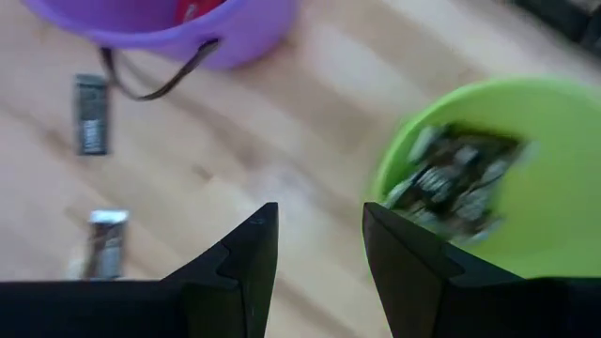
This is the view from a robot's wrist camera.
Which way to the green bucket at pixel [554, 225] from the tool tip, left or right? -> For the green bucket at pixel [554, 225], it's right.
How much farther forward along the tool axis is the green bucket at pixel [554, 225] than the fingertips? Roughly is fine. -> 9 cm along the approach axis.
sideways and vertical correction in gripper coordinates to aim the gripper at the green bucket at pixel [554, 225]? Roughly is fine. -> Shift 17 cm to the right and 6 cm down.
